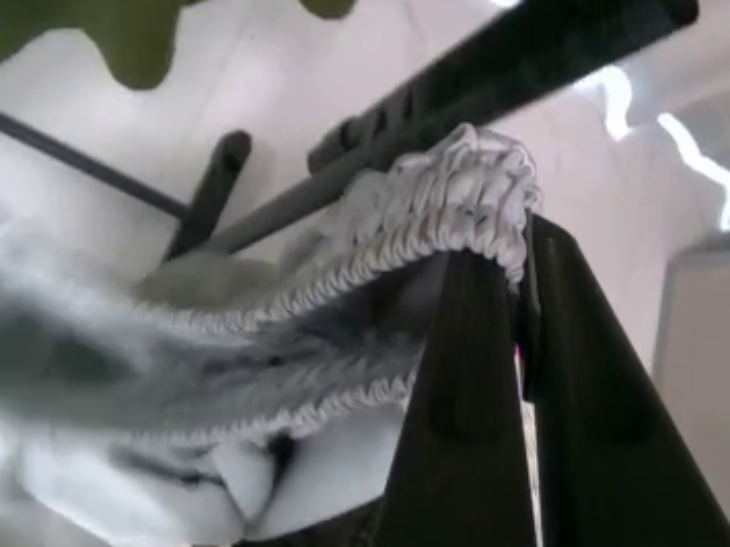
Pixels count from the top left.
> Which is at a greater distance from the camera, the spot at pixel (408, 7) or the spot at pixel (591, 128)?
spot at pixel (591, 128)
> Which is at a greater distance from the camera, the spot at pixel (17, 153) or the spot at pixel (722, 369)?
spot at pixel (722, 369)
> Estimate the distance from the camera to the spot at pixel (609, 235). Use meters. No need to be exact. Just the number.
1.27
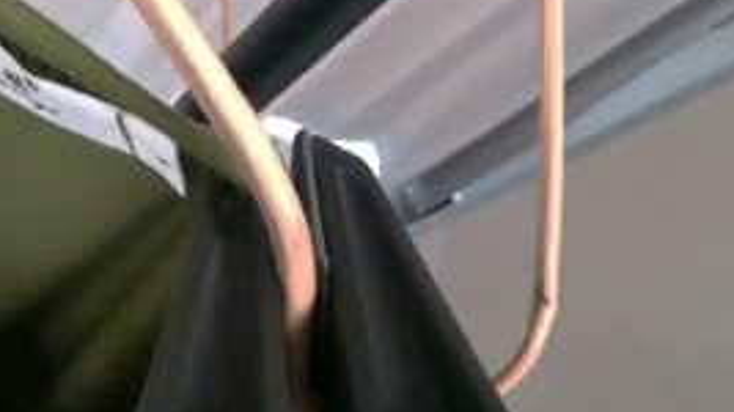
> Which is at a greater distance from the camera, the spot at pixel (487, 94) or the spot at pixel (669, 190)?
spot at pixel (487, 94)
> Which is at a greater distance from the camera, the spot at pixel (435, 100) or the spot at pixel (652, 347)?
spot at pixel (435, 100)
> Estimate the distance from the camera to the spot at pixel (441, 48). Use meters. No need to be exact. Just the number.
1.52
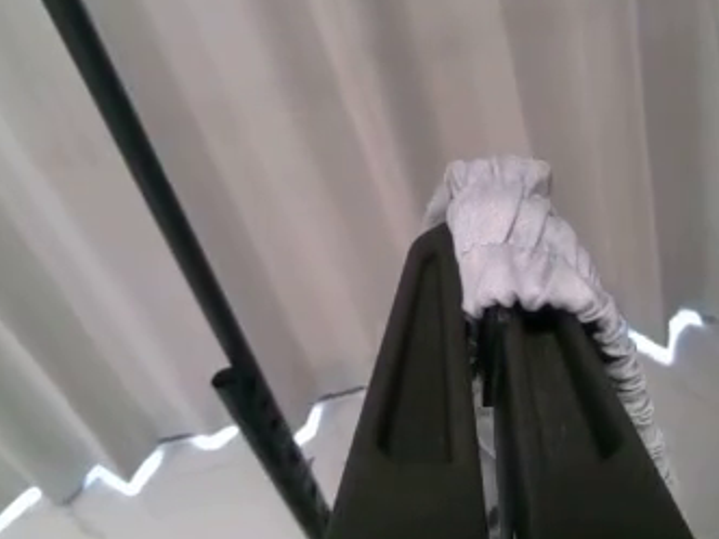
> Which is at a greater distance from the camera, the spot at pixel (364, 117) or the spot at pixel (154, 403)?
spot at pixel (154, 403)
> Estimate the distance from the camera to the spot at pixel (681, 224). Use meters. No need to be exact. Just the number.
1.35
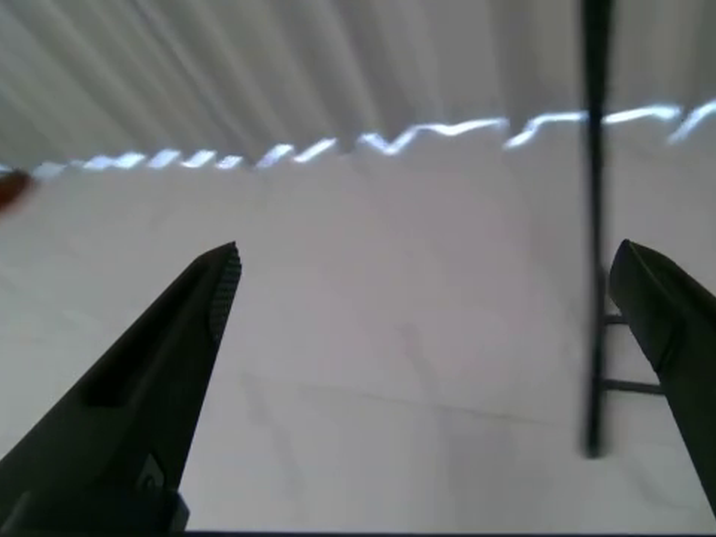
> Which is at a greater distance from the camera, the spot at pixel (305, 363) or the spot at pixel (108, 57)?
spot at pixel (108, 57)
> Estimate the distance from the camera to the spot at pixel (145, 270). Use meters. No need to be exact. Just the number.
1.58
